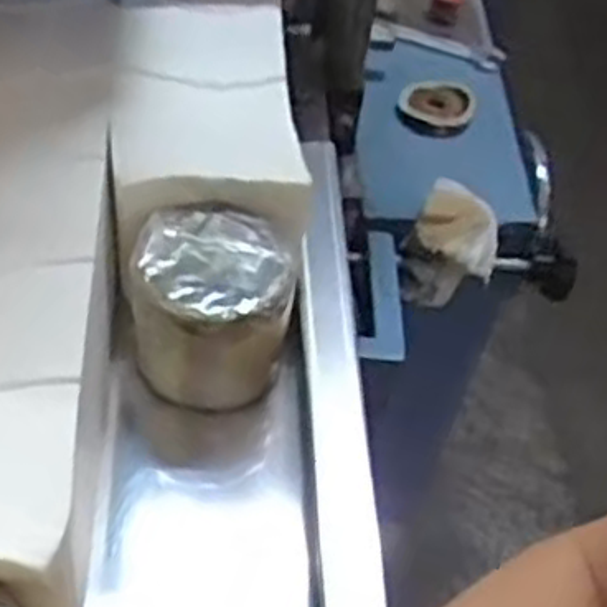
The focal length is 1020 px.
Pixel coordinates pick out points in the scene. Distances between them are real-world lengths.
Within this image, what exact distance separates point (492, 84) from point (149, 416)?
64.8cm

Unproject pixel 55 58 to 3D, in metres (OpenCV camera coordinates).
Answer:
(-0.162, -0.159, 0.671)

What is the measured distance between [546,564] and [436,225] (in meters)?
0.57

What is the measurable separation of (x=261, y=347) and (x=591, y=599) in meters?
0.26

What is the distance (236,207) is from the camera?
2.073 feet

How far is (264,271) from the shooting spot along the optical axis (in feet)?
1.99

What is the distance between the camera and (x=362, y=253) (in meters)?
0.96

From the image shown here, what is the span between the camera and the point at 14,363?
0.52 m

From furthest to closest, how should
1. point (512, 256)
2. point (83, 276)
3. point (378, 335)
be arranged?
point (512, 256), point (378, 335), point (83, 276)

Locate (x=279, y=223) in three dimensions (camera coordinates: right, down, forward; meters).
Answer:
(-0.015, -0.048, 0.631)

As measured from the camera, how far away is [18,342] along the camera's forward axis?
52.7 cm

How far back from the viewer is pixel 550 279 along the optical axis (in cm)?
104.7

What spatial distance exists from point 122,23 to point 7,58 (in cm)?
9.9

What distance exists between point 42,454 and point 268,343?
176 millimetres

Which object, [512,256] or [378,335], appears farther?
[512,256]

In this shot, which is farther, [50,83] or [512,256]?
[512,256]

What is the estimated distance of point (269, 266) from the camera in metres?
0.61

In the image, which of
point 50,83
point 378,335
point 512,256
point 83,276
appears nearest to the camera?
point 83,276

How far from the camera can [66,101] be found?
0.66 metres

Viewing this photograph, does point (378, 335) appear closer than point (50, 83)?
No

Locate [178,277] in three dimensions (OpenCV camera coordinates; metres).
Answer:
(-0.073, -0.015, 0.595)

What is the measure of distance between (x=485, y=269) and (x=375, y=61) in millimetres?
267
